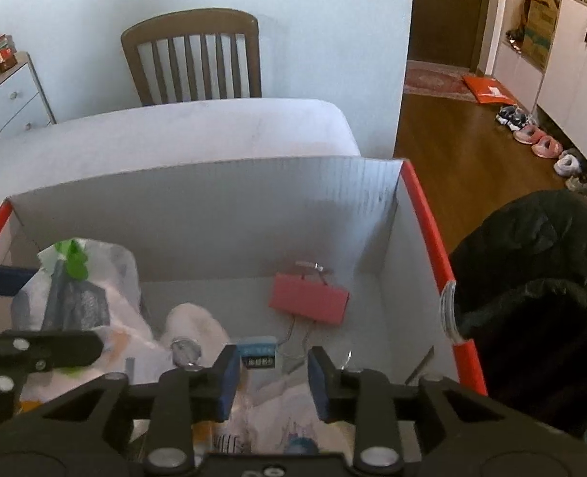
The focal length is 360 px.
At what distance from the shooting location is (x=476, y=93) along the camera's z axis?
7.040ft

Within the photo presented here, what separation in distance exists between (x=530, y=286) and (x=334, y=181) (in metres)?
0.288

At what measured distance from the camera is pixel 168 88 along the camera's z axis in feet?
3.627

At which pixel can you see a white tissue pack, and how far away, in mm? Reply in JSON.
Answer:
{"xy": [90, 288], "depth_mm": 159}

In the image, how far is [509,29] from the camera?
6.514 ft

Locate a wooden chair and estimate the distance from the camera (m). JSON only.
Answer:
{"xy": [191, 57], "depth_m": 1.028}

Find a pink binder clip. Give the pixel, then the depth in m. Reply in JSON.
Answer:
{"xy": [309, 303], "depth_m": 0.239}

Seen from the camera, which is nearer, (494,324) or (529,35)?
(494,324)

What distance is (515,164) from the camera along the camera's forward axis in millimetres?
1681

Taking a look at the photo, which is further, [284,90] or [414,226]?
[284,90]

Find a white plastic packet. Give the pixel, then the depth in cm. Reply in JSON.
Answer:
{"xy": [278, 418], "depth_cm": 16.1}

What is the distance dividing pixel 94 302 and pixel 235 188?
10.8 cm

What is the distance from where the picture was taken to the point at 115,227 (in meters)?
0.235

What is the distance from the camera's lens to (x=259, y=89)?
3.353 ft

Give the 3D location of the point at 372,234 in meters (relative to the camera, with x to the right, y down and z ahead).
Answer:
(0.055, -0.003, 0.249)

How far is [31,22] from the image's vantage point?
0.830 metres

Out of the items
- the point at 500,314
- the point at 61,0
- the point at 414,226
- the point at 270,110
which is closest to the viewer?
the point at 414,226

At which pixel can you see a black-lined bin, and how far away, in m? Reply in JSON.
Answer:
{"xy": [548, 327], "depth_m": 0.329}

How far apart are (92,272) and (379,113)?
1.217 metres

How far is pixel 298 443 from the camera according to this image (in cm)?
15.4

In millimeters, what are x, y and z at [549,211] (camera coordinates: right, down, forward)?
(312, -41, 357)

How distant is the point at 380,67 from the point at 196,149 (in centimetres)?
90.8
